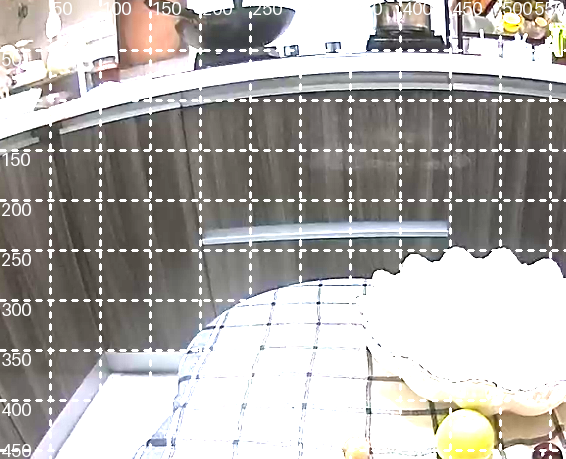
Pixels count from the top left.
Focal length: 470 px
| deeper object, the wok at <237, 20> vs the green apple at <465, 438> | the wok |
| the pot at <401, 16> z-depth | 111.4 centimetres |
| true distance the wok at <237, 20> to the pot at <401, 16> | 40.9 centimetres |
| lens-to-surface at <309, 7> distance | 143.3 centimetres |
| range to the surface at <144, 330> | 126.4 centimetres |
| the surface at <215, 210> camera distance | 111.4 centimetres |
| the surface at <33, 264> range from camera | 102.9 centimetres |
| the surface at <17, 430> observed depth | 88.4 centimetres |
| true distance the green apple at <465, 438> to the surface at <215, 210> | 88.2 centimetres |
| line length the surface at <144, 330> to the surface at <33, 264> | 38.6 centimetres |
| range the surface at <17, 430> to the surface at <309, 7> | 145.9 centimetres |
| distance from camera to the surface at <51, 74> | 147.7 centimetres |
